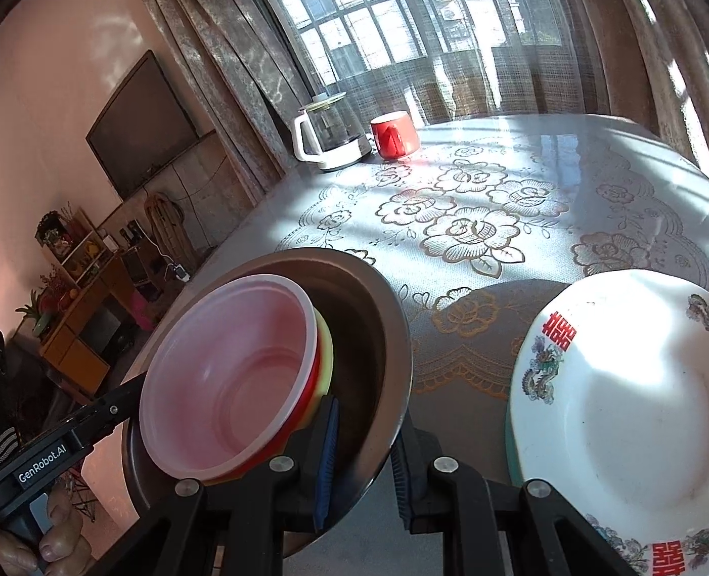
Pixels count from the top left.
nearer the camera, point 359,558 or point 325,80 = point 359,558
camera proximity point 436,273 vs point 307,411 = point 307,411
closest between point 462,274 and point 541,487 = point 541,487
